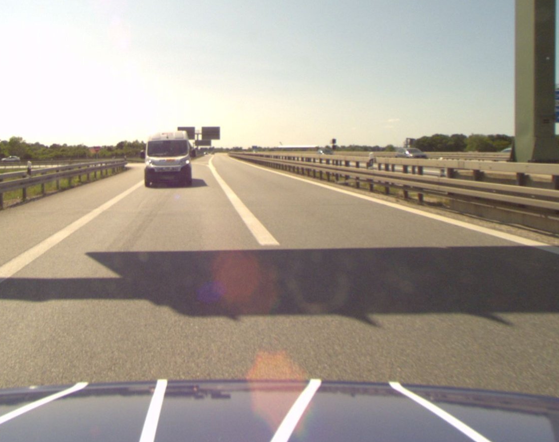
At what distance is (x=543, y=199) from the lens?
8.78 metres

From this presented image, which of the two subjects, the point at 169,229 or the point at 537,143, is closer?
the point at 169,229

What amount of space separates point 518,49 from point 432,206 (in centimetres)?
467

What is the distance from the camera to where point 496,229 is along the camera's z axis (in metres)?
10.3

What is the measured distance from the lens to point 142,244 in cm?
783

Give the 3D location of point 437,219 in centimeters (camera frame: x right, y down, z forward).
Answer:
(323, -12, 1130)

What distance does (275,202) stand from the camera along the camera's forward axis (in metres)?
13.8

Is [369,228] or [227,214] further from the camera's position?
[227,214]

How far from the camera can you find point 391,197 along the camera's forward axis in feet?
52.2

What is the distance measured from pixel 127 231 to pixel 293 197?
23.8 feet

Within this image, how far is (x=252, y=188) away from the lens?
1844cm

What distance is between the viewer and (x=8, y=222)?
32.1ft

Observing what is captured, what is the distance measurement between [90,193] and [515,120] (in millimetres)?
13558

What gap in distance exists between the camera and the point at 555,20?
9990mm

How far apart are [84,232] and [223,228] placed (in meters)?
2.89

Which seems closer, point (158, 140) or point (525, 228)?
point (525, 228)

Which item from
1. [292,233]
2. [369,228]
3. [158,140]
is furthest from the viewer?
[158,140]

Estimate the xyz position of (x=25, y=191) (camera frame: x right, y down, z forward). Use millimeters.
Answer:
(-8901, -891, 14272)

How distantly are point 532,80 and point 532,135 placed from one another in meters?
1.09

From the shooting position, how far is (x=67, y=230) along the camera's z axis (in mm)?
8912

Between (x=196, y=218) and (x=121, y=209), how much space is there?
2777mm

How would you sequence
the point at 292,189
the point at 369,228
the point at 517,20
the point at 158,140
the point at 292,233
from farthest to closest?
the point at 158,140, the point at 292,189, the point at 517,20, the point at 369,228, the point at 292,233

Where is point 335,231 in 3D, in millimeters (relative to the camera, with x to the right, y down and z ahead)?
(917, 172, 9335)
